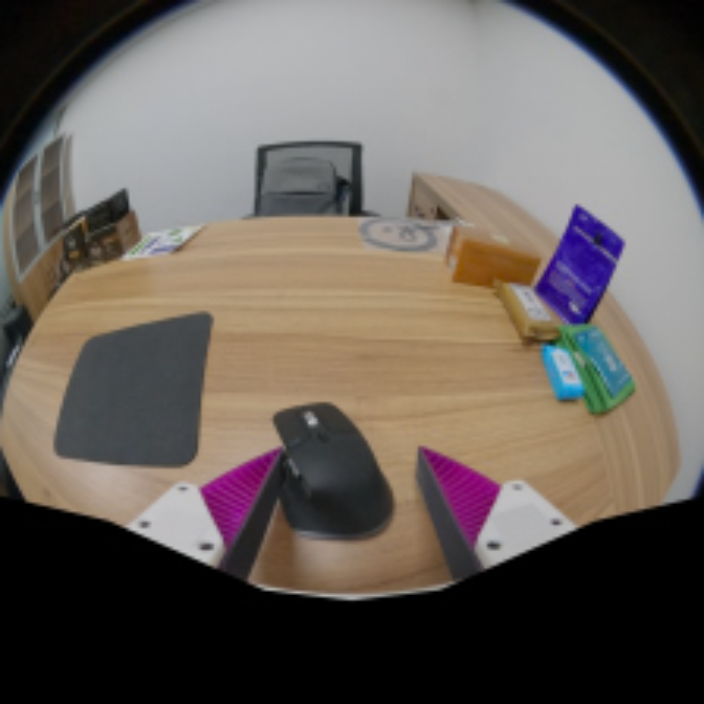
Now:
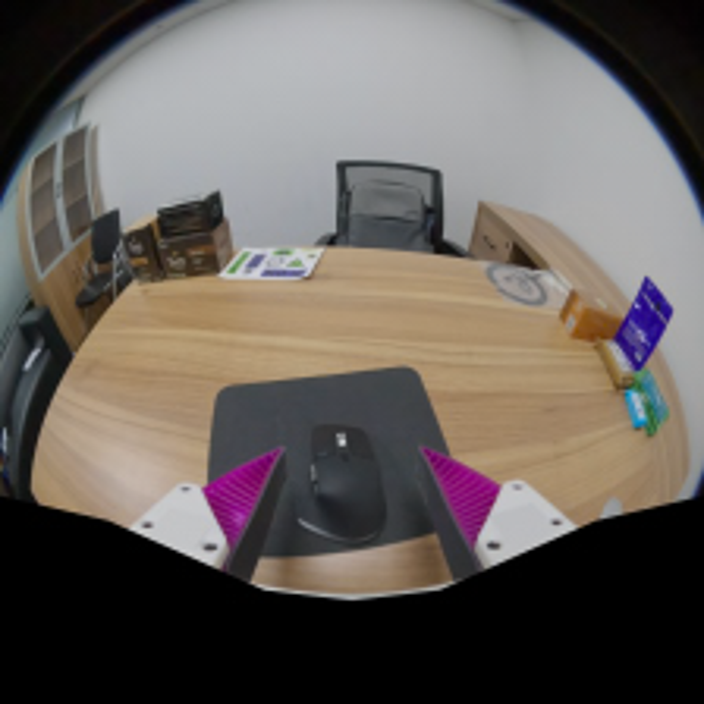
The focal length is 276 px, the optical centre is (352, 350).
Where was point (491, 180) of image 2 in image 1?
[435, 155]
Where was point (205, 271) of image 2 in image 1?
[114, 256]
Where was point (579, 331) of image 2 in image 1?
[464, 272]
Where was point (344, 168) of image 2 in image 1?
[264, 151]
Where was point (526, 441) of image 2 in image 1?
[309, 389]
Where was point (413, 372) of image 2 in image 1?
[208, 316]
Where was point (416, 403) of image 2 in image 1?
[197, 343]
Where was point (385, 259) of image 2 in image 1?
[255, 225]
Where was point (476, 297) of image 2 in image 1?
[330, 247]
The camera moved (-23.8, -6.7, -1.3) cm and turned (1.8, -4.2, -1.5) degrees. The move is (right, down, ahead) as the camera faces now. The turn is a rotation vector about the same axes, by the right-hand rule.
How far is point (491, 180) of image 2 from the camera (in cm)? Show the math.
In image 1: (435, 155)
Lens distortion: too large to triangulate
Depth by eye ≈ 127.8 cm
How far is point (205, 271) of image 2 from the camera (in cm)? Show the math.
In image 1: (114, 256)
Lens distortion: too large to triangulate
Depth by eye ≈ 51.1 cm
